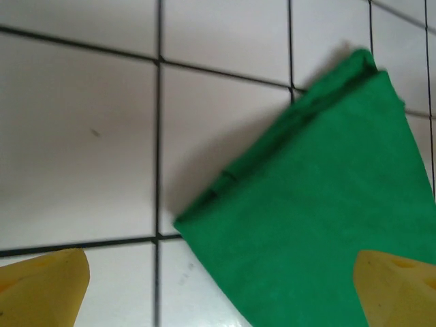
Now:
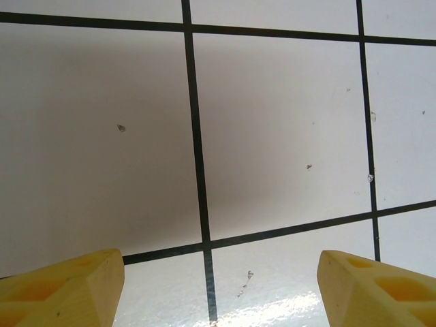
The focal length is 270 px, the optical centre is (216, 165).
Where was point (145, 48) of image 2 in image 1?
[123, 72]
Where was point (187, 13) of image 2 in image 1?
[161, 50]
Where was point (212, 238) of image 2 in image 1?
[163, 234]
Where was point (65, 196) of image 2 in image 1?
[39, 185]
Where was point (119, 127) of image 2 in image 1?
[94, 132]
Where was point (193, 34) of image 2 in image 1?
[164, 68]
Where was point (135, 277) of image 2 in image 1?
[93, 262]
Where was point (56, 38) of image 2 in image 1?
[50, 53]
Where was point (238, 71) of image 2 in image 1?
[196, 100]
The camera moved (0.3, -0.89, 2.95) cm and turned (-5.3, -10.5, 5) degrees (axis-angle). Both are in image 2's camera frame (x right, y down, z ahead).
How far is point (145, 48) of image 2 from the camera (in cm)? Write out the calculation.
In image 1: (123, 72)
Lens distortion: small
With the camera's turn undone = (123, 72) rotated by (5.3, 10.5, -5) degrees = (165, 55)
Parallax in x = 165 - 145 = 20 px
Pixels from centre = 165 - 216 = -51 px
Depth = (focal length × move right - pixels from centre × move ahead) / parallax = (270 × 0.3 - (-51) × 2.95) / 20 = (81 - (-150.45)) / 20 = 231.45 / 20 = 11.6 cm
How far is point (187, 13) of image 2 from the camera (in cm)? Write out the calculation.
In image 1: (161, 50)
Lens distortion: small
With the camera's turn undone = (161, 50) rotated by (5.3, 10.5, -5) degrees = (199, 26)
Parallax in y = 26 - 13 = 13 px
Pixels from centre = 26 - 165 = -139 px
Depth = (focal length × move down - pixels from centre × move ahead) / parallax = (270 × (-0.89) - (-139) × 2.95) / 13 = (-240.3 - (-410.05)) / 13 = 169.75 / 13 = 13.1 cm
